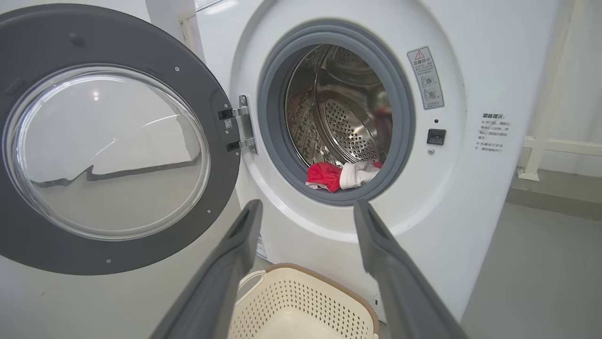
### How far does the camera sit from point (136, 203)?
428 mm

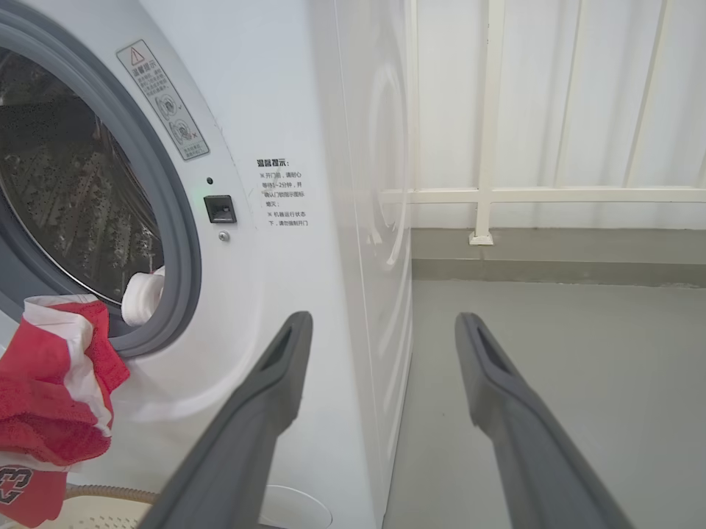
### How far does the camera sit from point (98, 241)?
648 mm

